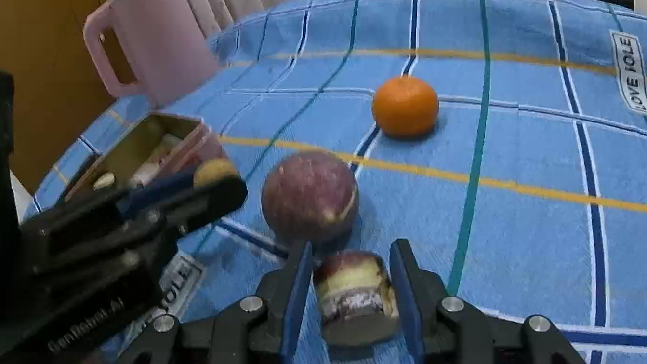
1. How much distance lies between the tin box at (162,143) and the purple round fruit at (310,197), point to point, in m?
0.260 m
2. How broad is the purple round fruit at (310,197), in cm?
4.9 cm
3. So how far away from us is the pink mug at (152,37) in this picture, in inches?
13.5 in
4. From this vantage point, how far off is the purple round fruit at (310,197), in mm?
133 mm
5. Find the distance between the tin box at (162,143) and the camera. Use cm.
29.5 cm
